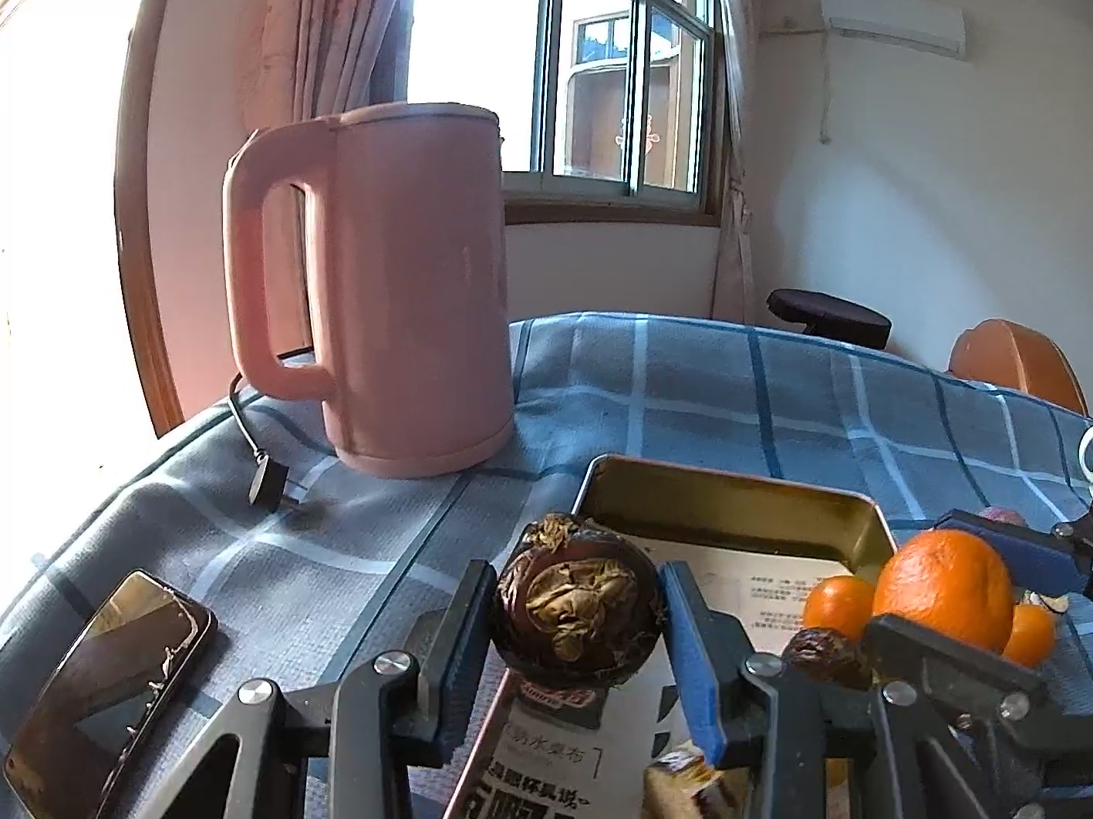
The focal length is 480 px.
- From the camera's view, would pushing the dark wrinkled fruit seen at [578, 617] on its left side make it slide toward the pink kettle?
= no
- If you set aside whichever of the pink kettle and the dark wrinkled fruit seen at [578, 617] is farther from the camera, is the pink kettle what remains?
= no
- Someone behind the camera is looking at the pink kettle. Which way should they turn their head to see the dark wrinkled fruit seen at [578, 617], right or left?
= right
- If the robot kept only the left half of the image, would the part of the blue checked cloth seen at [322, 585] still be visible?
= yes
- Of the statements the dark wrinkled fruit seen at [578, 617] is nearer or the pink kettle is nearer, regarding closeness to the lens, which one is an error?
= the pink kettle is nearer
